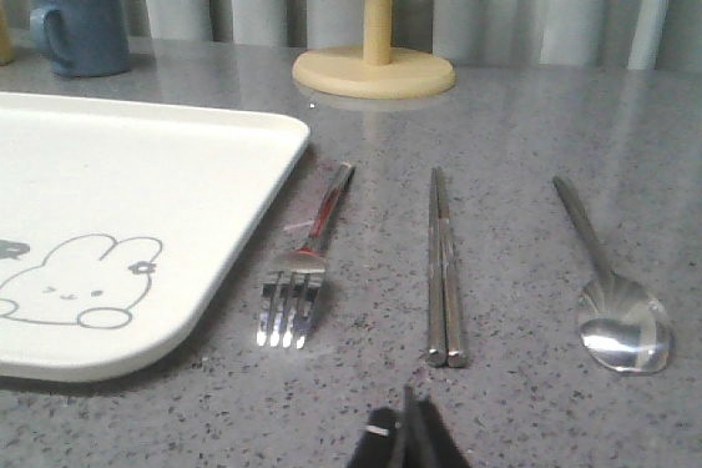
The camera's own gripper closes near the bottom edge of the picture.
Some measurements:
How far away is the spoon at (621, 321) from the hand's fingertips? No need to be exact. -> 6 inches
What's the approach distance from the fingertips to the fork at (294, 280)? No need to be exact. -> 5 inches
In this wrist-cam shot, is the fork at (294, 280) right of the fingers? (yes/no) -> No
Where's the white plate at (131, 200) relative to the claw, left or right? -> Left
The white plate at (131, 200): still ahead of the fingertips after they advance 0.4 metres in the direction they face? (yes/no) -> No
